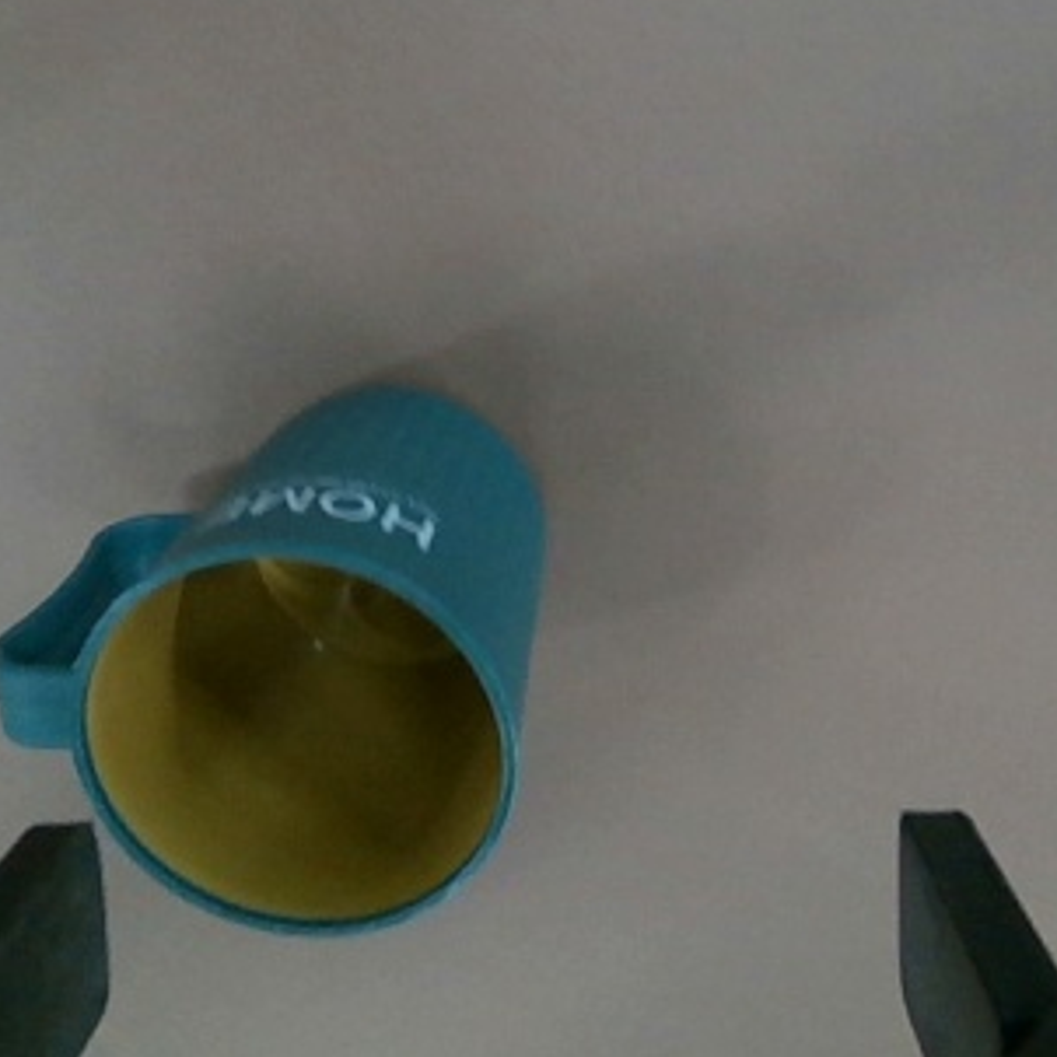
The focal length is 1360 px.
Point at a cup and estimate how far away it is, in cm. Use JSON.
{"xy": [278, 677], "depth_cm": 31.5}
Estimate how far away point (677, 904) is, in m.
0.362
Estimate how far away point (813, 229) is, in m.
0.306
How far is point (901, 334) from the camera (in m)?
0.313
